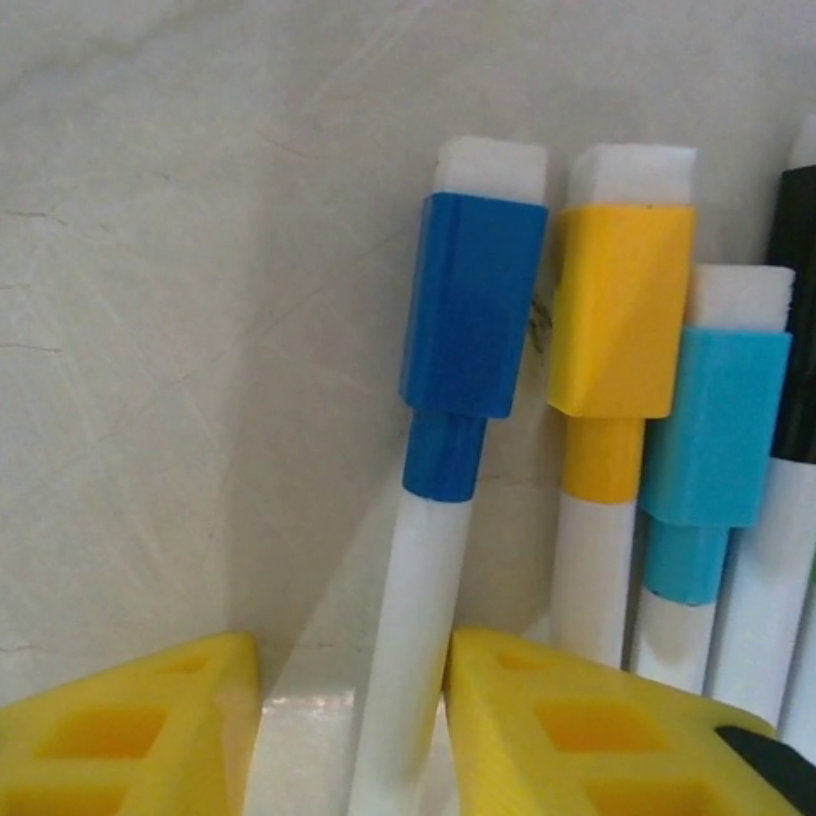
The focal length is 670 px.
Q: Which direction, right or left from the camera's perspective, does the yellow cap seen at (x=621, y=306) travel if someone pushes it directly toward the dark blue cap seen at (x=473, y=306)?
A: left
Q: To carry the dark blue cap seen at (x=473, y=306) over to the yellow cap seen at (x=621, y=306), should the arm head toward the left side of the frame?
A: no
